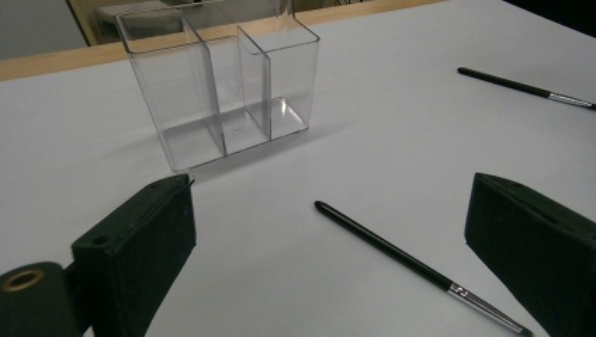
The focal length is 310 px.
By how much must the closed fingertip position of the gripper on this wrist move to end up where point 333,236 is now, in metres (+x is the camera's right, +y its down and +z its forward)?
(0.015, 0.040, 0.097)

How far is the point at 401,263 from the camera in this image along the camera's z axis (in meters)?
0.199

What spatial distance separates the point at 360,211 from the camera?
0.226 m

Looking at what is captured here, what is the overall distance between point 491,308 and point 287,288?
12.2 centimetres

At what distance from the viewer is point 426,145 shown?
0.918ft

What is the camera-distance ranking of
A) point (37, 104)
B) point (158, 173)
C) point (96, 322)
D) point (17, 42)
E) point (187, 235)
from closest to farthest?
1. point (96, 322)
2. point (187, 235)
3. point (158, 173)
4. point (37, 104)
5. point (17, 42)

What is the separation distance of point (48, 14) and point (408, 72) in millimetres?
1297

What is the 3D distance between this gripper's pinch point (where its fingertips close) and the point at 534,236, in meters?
0.063

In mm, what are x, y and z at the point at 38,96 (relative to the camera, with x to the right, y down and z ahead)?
(-256, -71, 298)

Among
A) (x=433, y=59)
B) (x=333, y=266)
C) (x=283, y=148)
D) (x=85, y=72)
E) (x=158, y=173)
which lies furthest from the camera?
(x=433, y=59)

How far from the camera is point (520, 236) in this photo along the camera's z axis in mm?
73

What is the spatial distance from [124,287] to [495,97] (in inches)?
15.50

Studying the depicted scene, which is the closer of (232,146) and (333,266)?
(333,266)

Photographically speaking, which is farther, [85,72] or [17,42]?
[17,42]

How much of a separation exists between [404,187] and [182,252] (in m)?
0.197

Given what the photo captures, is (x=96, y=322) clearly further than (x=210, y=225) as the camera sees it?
No

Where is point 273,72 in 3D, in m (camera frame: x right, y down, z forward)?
(-0.018, -0.069, 0.220)

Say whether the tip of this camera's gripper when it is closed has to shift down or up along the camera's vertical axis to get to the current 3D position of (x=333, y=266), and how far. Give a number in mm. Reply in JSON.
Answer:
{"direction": "down", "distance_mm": 55}

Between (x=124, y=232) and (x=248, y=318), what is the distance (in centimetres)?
13.0

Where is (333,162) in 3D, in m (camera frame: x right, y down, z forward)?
(0.030, -0.005, 0.258)

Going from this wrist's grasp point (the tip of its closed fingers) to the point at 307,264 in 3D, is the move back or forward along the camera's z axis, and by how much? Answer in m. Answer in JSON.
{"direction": "forward", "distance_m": 0.082}

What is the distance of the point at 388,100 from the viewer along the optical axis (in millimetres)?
325

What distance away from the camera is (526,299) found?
0.073 metres

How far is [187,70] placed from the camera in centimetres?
18.6

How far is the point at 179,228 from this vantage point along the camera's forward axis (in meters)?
0.085

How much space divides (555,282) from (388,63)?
356 millimetres

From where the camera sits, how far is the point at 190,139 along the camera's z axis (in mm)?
224
